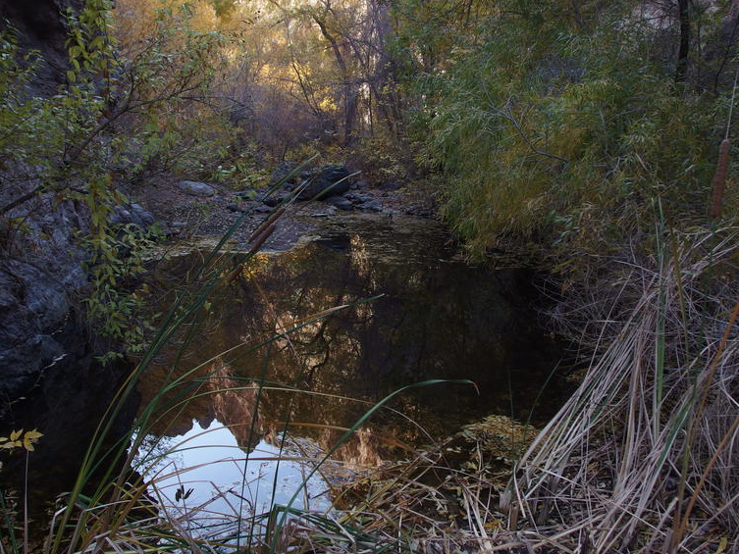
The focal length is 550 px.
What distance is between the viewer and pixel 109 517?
1.22 meters

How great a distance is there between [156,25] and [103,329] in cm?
223

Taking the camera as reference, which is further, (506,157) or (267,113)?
(267,113)

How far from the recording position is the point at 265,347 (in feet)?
15.5

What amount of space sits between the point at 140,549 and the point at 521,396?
3.05 meters

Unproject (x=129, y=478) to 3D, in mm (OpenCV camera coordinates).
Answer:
(-1144, 957, 2603)

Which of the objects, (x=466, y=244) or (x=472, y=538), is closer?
(x=472, y=538)

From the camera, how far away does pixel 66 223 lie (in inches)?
200

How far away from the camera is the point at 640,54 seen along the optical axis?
4.88m

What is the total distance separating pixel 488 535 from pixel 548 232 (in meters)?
5.02

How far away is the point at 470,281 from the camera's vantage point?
7.38 metres

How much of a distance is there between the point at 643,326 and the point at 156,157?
3362 mm

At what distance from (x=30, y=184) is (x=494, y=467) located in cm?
346

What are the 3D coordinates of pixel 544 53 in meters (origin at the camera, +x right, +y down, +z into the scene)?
(1.95, -2.50, 6.14)

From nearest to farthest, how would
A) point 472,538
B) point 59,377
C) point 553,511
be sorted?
point 472,538
point 553,511
point 59,377

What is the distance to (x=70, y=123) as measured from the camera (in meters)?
2.82

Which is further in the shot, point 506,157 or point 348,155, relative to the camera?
point 348,155

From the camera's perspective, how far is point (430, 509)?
2.49 m

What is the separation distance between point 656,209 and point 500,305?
3054 mm

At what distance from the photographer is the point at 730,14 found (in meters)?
5.71

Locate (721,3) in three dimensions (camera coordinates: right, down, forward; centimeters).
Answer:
(330, -257, 518)

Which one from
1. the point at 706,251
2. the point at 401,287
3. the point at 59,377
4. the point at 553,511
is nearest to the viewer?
the point at 553,511

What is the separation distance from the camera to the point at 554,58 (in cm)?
606
